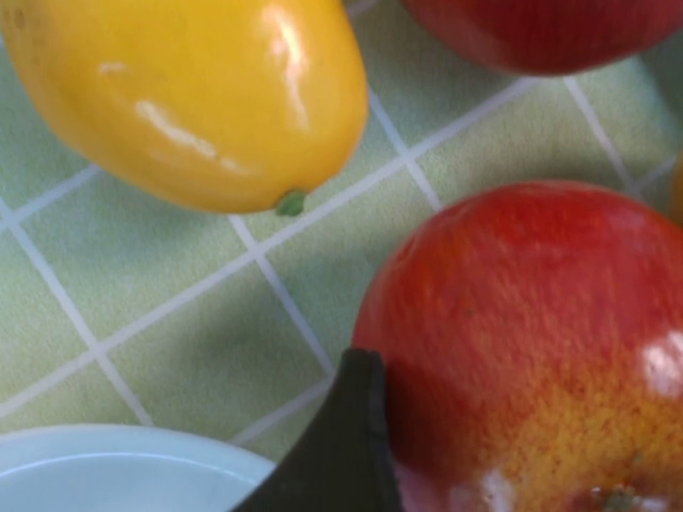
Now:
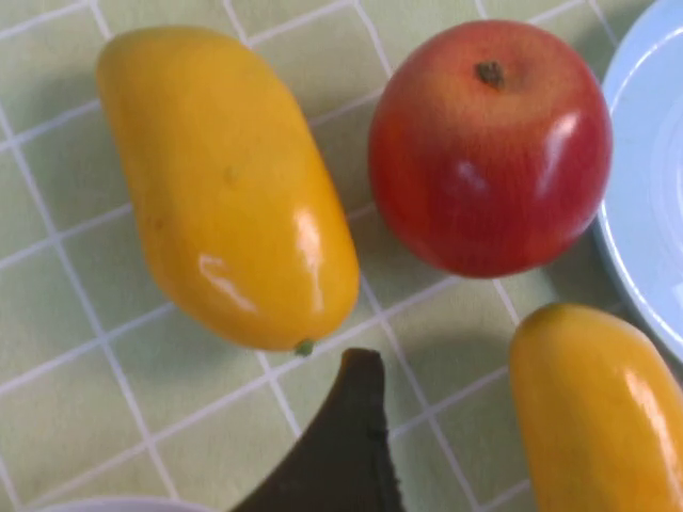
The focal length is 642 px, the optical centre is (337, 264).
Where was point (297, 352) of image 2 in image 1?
[281, 211]
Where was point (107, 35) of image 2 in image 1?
out of view
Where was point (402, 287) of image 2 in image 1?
[436, 110]
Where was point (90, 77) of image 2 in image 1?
out of view
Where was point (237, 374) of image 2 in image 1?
[209, 253]
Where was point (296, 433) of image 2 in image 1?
[298, 327]
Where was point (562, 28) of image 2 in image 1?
out of view
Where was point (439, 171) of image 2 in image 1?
out of view
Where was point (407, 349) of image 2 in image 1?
[447, 199]
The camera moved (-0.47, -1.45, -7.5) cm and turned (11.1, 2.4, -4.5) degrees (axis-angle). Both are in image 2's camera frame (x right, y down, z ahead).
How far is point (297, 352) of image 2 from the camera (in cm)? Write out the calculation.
In image 1: (281, 211)
Lens distortion: small
With the camera's turn undone = (281, 211) rotated by (-11.1, -2.4, 4.5) degrees = (253, 330)
Disparity in x = 253 − 297 = -44 px
Pixels from centre = 253 − 337 = -84 px
Depth = (focal length × move right − pixels from centre × move ahead) ÷ disparity = (642 × (-0.47) − (-84) × (-7.5)) ÷ (-44) = (-301.74 − 630) ÷ (-44) = -931.74 ÷ (-44) = 21.2 cm
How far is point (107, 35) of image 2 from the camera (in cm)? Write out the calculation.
In image 1: out of view, so can't triangulate
Depth by eye ≈ 26.0 cm
